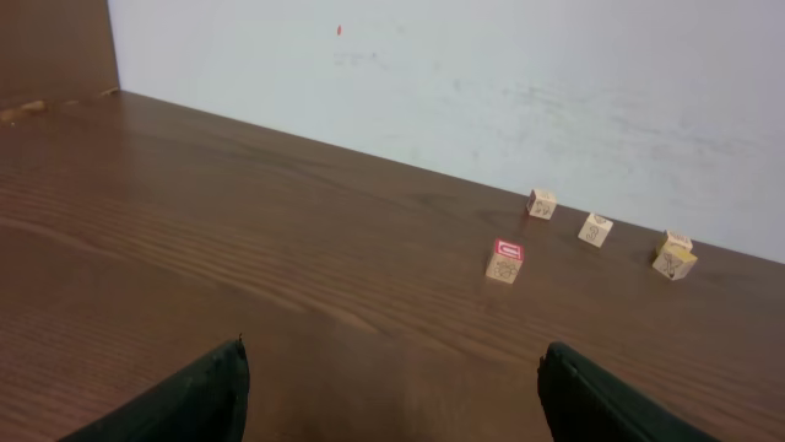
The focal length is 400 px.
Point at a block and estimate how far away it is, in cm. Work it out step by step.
Pixel: (505, 263)
Edge pixels: (500, 280), (511, 243)
Size in the image = sqrt((511 - 500)**2 + (280 - 243)**2) = 39 px
Actual size ~ 4.1 cm
Distance from the camera = focal length * actual size / size in the image = 400 * 4.1 / 39 = 42.1 cm
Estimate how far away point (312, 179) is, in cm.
52.1
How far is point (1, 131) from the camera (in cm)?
46.7
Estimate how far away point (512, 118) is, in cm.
56.1
